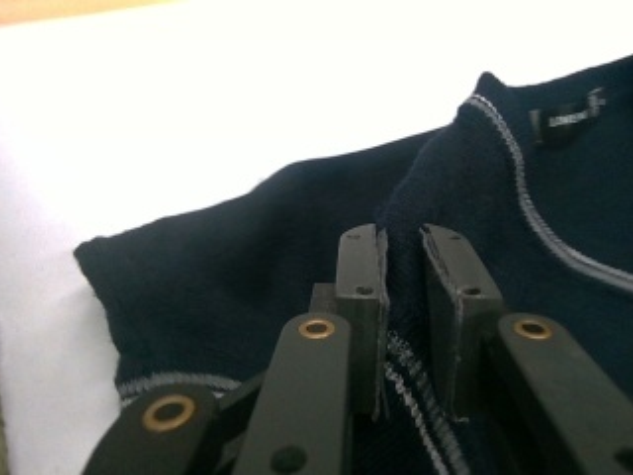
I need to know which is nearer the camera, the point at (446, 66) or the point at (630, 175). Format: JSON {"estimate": "point at (630, 175)"}
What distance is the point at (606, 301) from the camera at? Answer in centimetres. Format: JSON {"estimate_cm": 18.8}
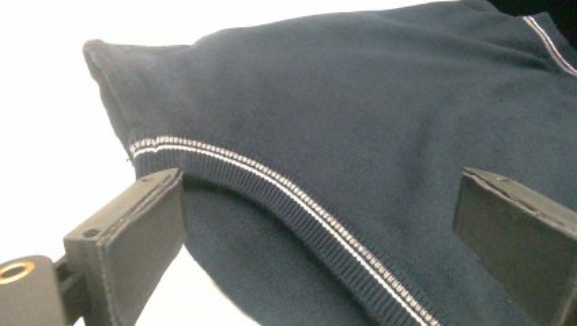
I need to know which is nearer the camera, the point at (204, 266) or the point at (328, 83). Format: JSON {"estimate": "point at (204, 266)"}
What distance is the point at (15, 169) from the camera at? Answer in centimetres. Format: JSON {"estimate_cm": 14.1}
